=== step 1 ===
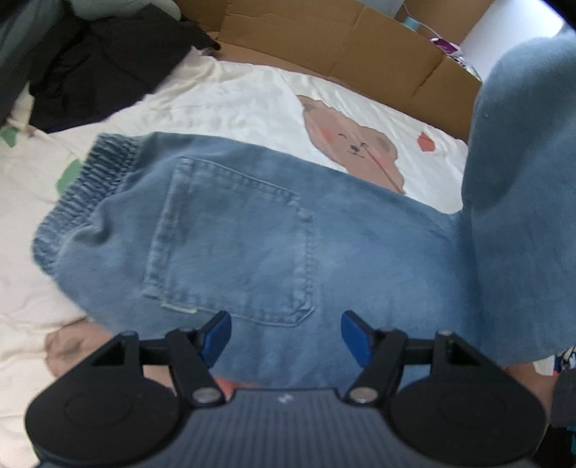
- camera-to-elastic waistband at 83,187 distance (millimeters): 180
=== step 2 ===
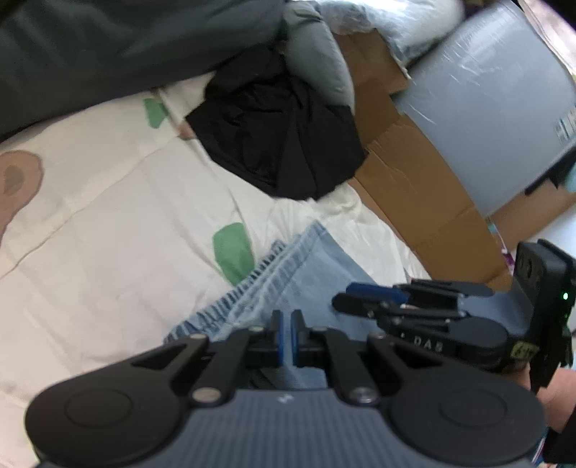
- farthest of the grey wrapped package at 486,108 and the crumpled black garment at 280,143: grey wrapped package
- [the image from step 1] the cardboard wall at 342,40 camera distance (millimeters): 458
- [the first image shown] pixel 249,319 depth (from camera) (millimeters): 222
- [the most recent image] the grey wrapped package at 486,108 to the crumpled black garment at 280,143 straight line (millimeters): 570
